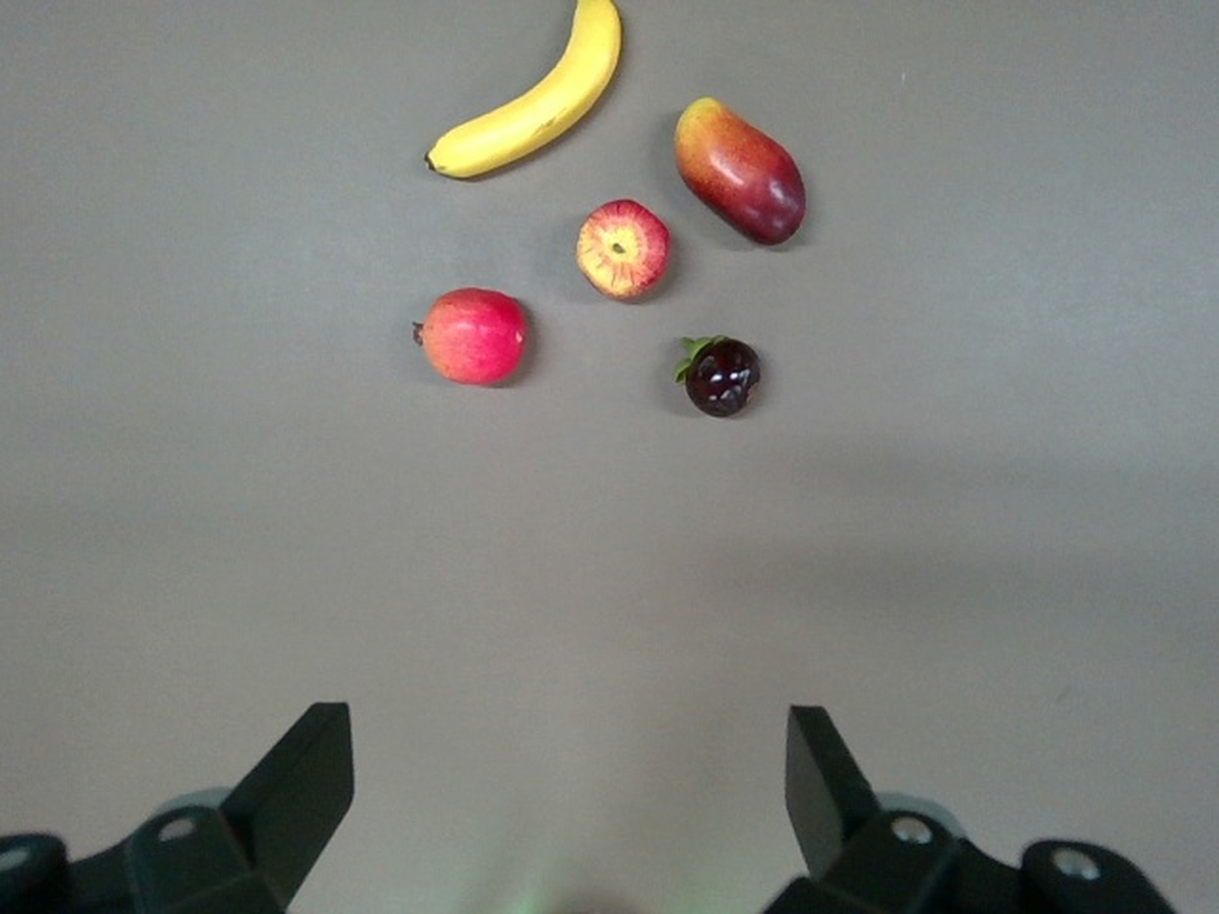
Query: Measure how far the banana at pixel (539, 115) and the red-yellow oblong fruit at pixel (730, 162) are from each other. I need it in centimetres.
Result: Best guess: 15 cm.
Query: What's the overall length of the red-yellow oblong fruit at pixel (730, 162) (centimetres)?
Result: around 12 cm
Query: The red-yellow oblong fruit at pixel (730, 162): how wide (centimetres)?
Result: Just about 6 cm.
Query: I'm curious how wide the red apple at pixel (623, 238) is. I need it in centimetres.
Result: Maybe 7 cm.
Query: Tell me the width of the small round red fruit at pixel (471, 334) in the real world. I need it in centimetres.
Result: I'd say 9 cm.
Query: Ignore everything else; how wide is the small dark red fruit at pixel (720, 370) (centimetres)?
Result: Just about 6 cm.
